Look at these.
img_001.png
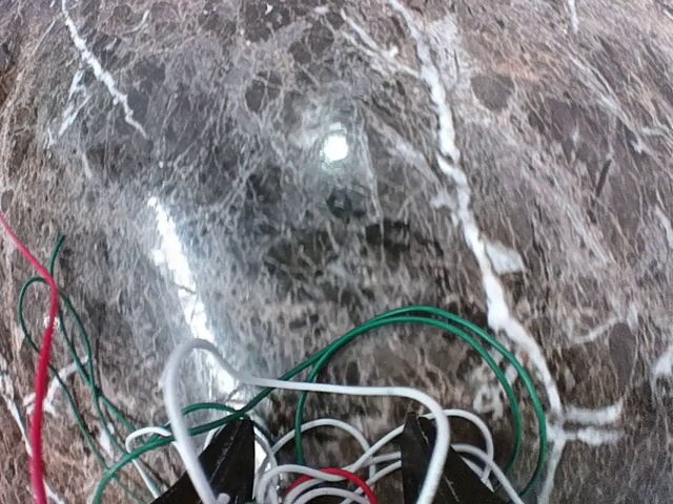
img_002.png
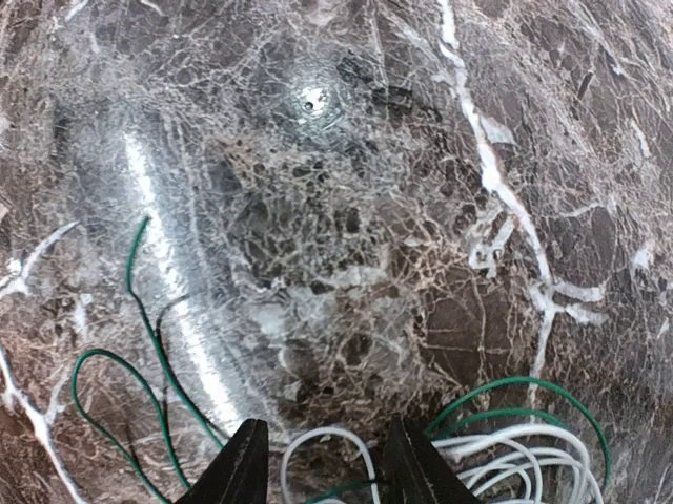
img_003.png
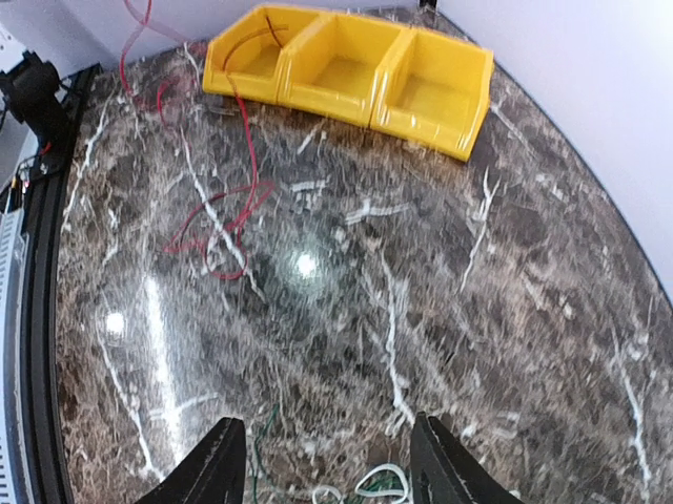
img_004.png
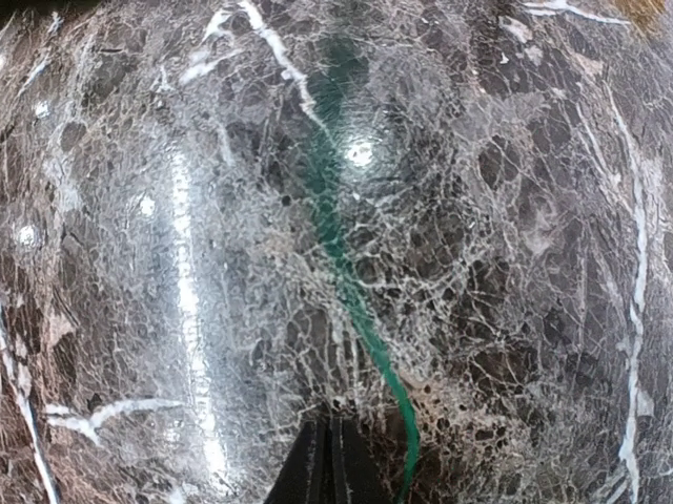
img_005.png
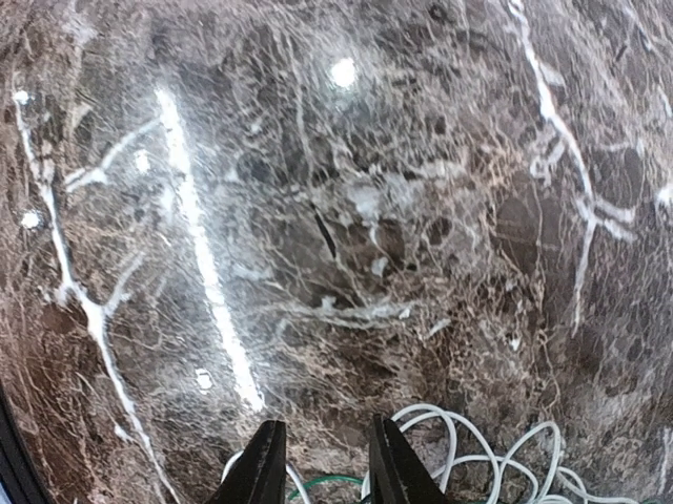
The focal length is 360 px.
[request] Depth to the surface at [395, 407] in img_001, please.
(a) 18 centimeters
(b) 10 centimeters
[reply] (b) 10 centimeters
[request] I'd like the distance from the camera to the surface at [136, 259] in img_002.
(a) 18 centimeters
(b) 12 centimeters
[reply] (b) 12 centimeters
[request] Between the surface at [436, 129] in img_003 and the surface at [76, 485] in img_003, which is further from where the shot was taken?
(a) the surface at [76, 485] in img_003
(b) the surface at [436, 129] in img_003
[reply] (b) the surface at [436, 129] in img_003
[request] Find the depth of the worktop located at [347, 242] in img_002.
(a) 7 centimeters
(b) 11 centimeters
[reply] (b) 11 centimeters
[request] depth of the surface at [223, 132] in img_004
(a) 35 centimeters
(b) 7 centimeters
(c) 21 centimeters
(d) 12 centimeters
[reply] (d) 12 centimeters
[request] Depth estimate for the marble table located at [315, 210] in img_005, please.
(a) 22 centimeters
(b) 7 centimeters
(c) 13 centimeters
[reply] (c) 13 centimeters
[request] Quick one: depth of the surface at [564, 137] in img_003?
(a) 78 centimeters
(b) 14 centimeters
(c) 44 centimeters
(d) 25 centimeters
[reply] (c) 44 centimeters
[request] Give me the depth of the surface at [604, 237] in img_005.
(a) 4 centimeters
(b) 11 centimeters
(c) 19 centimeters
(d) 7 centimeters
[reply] (b) 11 centimeters
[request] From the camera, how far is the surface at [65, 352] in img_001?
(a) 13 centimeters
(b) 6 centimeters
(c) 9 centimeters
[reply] (a) 13 centimeters
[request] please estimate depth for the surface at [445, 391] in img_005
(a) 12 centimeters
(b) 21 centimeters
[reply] (a) 12 centimeters
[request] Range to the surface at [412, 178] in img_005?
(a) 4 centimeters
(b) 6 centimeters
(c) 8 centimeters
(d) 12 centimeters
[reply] (d) 12 centimeters
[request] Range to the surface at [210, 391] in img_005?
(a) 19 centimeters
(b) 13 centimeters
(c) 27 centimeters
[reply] (b) 13 centimeters
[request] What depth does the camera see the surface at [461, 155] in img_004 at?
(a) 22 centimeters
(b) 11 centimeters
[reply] (b) 11 centimeters
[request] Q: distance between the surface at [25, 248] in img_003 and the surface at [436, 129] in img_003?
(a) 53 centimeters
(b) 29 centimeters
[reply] (a) 53 centimeters
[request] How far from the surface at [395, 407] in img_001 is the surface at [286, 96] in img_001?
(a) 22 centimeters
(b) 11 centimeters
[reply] (b) 11 centimeters
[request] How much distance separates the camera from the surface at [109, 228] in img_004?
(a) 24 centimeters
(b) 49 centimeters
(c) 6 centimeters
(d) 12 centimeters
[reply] (d) 12 centimeters
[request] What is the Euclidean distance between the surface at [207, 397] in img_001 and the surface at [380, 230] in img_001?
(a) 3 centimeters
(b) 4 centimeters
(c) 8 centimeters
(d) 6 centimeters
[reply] (c) 8 centimeters
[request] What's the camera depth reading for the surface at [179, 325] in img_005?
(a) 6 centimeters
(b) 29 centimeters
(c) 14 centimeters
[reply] (c) 14 centimeters
